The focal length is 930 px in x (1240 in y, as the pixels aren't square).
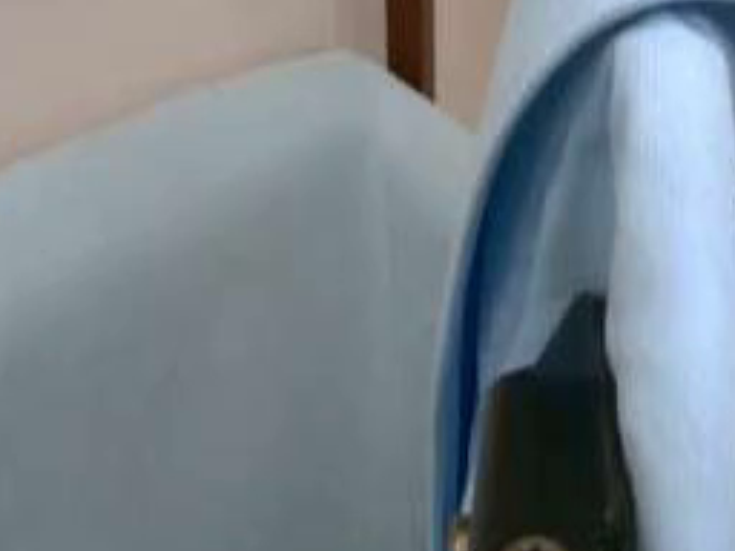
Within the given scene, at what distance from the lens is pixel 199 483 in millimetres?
674

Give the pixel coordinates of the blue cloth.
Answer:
(696, 397)

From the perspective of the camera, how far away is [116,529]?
2.039 ft

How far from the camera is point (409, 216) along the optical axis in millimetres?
794

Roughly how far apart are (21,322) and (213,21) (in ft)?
0.915

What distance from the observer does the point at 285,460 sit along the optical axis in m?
0.742

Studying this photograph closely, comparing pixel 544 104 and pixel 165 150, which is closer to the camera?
pixel 544 104

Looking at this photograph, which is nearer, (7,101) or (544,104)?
(544,104)

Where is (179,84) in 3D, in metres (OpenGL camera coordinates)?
(-0.136, 0.106, -0.755)

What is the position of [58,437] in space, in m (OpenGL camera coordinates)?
(-0.175, -0.073, -0.584)

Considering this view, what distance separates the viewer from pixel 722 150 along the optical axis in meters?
0.114

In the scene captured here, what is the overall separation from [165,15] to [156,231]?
0.512ft

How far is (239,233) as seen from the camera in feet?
2.257

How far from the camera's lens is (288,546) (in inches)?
29.68

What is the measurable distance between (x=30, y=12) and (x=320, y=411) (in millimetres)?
291

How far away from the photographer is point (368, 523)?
0.844 m

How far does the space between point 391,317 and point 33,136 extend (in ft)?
0.959
